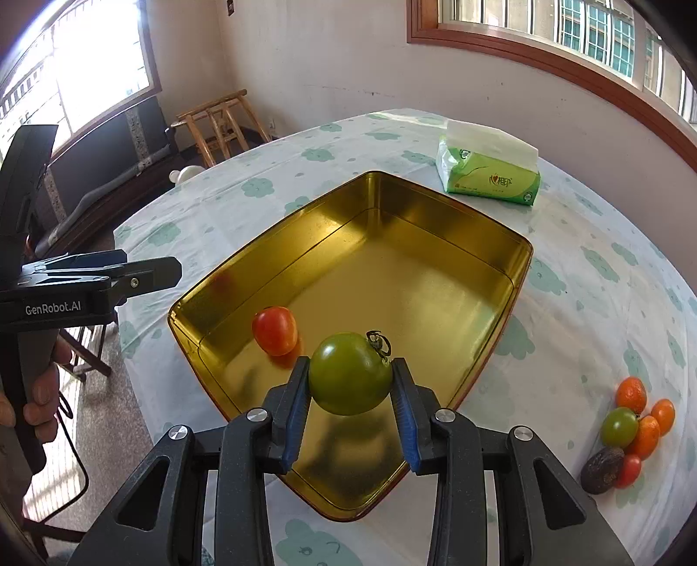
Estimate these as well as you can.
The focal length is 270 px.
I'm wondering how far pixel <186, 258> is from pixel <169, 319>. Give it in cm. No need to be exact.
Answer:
14
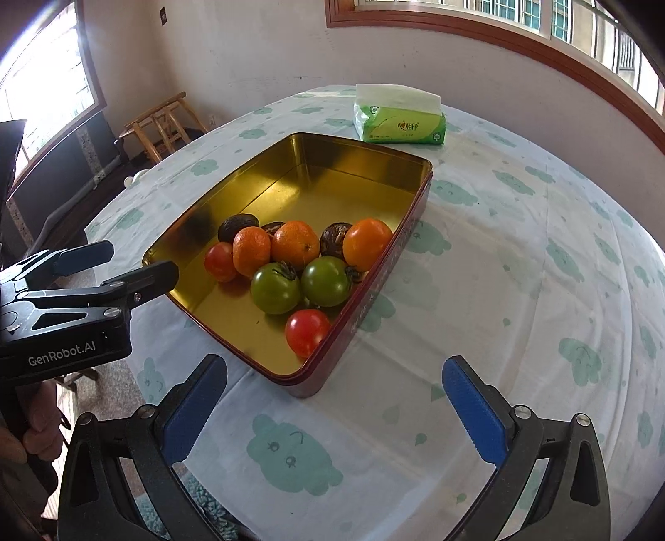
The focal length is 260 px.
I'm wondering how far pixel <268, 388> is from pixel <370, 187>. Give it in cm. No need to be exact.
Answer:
23
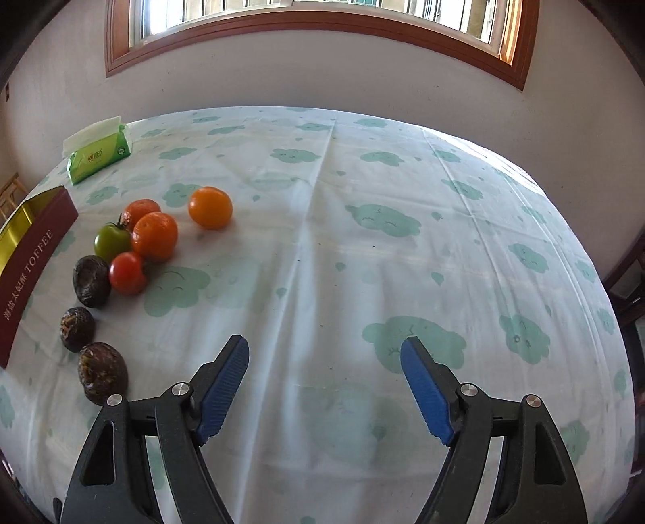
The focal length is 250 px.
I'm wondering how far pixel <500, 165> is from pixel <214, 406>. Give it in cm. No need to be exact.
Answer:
61
